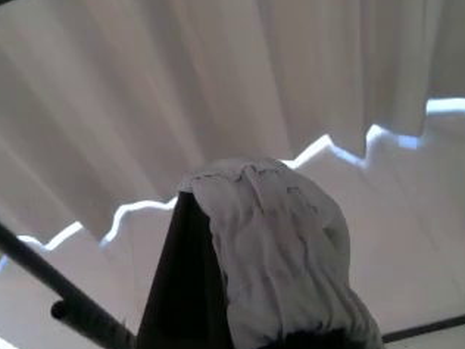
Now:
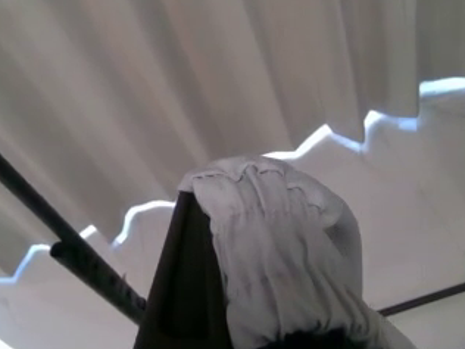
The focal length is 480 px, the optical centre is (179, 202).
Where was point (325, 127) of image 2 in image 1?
[326, 137]
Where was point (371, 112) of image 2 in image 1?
[374, 127]
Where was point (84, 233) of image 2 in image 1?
[70, 229]
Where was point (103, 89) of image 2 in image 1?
[102, 91]
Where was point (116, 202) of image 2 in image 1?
[106, 201]
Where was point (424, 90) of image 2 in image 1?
[430, 109]
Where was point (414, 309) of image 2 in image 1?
[402, 341]
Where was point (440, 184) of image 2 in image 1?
[438, 211]
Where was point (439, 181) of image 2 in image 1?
[437, 208]
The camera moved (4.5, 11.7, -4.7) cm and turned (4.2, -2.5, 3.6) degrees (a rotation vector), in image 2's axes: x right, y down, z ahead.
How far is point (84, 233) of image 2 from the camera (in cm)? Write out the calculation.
Match in image 1: (70, 229)
Lens distortion: small
Corrected for the turn = (70, 229) rotated by (-4.2, 2.5, -3.6) degrees = (94, 270)
Parallax in y = 270 - 233 = 37 px
Pixels from centre = 270 - 202 = 68 px
Depth = (focal length * move down - pixels from centre * move ahead) / parallax = (480 * 11.7 - 68 * (-4.7)) / 37 = (5616 - (-319.6)) / 37 = 5935.6 / 37 = 160.4 cm
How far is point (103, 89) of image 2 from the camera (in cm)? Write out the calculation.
Match in image 1: (102, 91)
Lens distortion: small
Corrected for the turn = (102, 91) rotated by (-4.2, 2.5, -3.6) degrees = (119, 132)
Parallax in y = 132 - 89 = 43 px
Pixels from centre = 132 - 202 = -70 px
Depth = (focal length * move down - pixels from centre * move ahead) / parallax = (480 * 11.7 - (-70) * (-4.7)) / 43 = (5616 - 329) / 43 = 5287 / 43 = 123.0 cm
